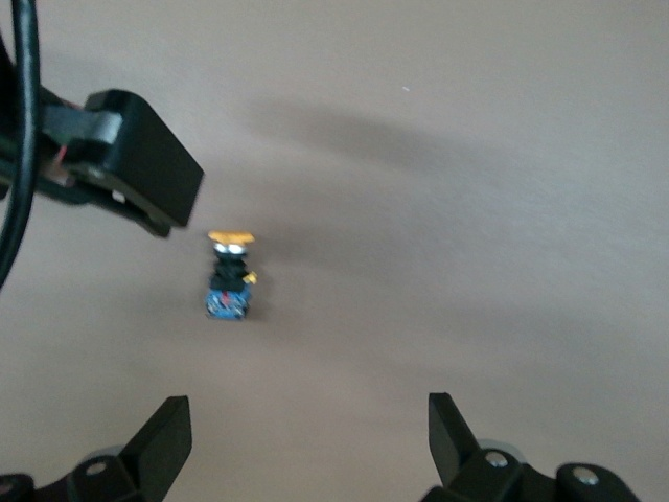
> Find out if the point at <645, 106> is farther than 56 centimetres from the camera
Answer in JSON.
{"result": false}
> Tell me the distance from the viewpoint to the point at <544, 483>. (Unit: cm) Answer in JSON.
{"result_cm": 10.1}
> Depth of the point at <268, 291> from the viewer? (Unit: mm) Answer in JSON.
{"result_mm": 379}
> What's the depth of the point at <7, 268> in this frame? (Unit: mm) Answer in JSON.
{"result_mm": 176}
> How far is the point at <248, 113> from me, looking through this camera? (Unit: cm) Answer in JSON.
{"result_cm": 36.5}
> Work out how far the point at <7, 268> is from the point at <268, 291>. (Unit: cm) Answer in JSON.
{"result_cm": 22.0}
